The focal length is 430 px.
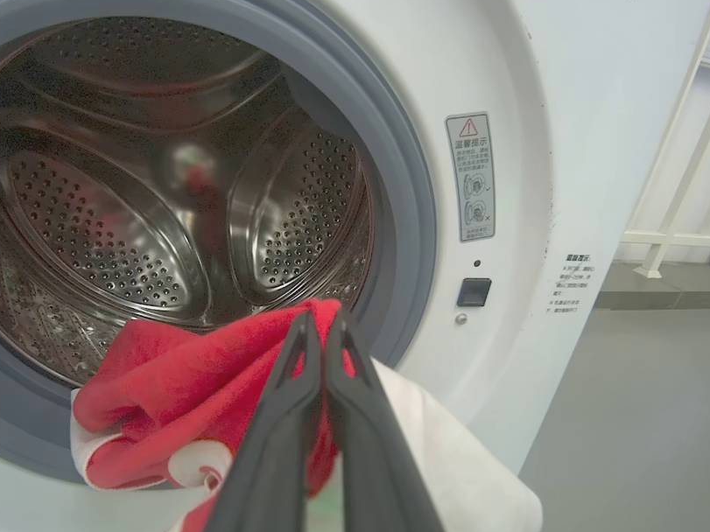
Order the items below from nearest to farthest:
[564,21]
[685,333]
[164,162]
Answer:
1. [564,21]
2. [164,162]
3. [685,333]

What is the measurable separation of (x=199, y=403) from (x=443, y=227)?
19.1 centimetres

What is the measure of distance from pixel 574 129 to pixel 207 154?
40.6cm

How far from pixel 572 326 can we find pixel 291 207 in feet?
1.207

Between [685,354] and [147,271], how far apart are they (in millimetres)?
1369

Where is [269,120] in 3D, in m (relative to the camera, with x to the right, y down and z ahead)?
(-0.101, -0.172, 0.494)

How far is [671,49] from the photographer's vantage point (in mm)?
249

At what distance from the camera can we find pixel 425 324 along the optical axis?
311 mm

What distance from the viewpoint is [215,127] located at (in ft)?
1.604

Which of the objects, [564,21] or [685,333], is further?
[685,333]

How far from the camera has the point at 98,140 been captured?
0.455 meters

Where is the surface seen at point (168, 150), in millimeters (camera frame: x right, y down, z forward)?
(-227, -140, 500)

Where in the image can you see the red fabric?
(175,392)

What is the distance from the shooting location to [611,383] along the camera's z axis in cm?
103.7

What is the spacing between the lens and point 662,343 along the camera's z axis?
124.8 cm

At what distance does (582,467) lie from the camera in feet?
2.580

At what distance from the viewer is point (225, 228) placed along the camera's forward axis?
568 millimetres

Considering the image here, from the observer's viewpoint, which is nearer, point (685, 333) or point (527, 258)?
point (527, 258)
